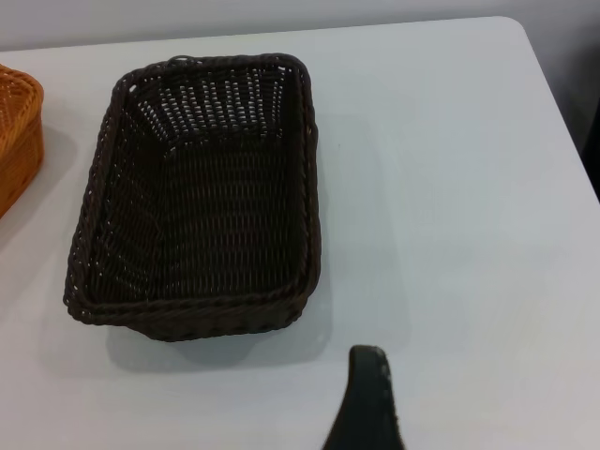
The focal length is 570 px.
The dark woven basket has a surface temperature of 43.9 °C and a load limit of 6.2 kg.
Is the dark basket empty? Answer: Yes, it is empty.
how far between the black basket @ (202, 197) and the brown basket @ (16, 132)
Measure in centimeters. Just the number. Answer: 18.4
What is the depth value of the black basket @ (202, 197) (centimeters)? Just the number. Answer: 58.0
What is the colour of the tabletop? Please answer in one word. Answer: White
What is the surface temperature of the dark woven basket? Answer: 43.9 °C
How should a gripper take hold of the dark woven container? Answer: Grasp its rim gently.
